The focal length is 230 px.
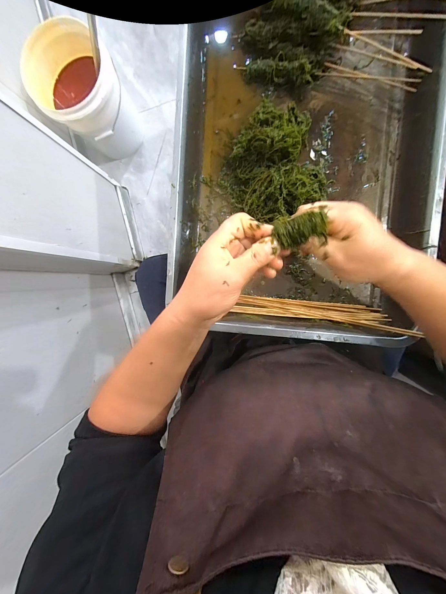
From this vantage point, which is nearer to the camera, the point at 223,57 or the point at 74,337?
the point at 223,57

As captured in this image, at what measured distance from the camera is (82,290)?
837 millimetres

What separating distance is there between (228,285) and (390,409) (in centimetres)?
19.3

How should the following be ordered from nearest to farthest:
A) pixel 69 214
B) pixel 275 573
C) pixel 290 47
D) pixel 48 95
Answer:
pixel 275 573 → pixel 290 47 → pixel 69 214 → pixel 48 95

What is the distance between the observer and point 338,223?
227 mm

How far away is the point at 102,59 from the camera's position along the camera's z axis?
74.3cm

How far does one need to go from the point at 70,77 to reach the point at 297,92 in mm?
973

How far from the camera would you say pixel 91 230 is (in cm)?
75.8

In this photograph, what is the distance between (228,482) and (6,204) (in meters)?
0.670

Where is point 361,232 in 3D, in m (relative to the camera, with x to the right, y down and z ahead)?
(0.138, -0.064, 0.226)

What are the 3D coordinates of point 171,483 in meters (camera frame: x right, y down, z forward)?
(-0.040, 0.145, 0.177)

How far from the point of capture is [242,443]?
0.682 ft

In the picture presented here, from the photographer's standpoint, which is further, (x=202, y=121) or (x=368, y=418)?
(x=202, y=121)

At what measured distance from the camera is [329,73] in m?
0.390

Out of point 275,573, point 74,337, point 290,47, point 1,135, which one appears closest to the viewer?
point 275,573

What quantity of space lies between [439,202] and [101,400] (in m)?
0.520

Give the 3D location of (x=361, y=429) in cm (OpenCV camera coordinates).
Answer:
(12.8, 12.3, 21.0)

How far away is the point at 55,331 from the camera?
26.66 inches

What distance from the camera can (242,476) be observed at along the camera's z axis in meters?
0.184

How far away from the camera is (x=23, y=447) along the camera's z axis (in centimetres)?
52.8

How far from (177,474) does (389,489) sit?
0.154 meters

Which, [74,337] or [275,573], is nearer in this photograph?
[275,573]

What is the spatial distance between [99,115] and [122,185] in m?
0.277
